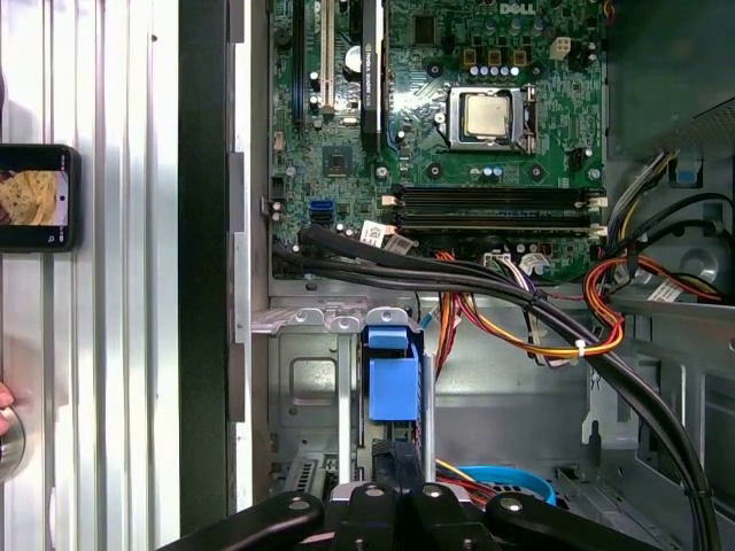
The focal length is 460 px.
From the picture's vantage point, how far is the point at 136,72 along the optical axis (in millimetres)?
345

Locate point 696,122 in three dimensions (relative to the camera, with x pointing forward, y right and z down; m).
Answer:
(0.258, 0.189, -0.091)

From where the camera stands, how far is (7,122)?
343 millimetres

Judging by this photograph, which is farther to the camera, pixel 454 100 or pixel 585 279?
pixel 454 100

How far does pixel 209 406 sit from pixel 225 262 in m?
0.056

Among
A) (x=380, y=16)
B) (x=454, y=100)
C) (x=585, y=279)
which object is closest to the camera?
(x=380, y=16)

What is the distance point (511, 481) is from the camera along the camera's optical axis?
0.775 ft

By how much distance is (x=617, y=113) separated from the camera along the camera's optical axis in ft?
1.086

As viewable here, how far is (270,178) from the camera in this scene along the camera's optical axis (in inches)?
12.63

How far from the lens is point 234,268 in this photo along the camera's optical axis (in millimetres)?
181

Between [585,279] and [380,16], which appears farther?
[585,279]

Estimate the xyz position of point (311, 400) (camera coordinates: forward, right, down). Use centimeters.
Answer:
(34.5, -4.3, 9.0)

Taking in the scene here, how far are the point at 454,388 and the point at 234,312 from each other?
0.714ft

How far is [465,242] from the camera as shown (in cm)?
32.3

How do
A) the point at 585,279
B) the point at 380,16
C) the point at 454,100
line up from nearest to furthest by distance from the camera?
the point at 380,16 < the point at 585,279 < the point at 454,100

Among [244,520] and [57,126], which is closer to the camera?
[244,520]

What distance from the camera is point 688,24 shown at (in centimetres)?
25.8

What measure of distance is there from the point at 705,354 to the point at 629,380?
0.039 metres

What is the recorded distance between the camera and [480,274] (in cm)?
27.4

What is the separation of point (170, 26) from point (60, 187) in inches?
5.85

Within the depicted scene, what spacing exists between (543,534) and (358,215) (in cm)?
26.0

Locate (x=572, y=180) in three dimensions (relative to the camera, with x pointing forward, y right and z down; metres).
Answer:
(0.333, 0.151, -0.074)

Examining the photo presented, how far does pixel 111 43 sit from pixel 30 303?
21.0 centimetres
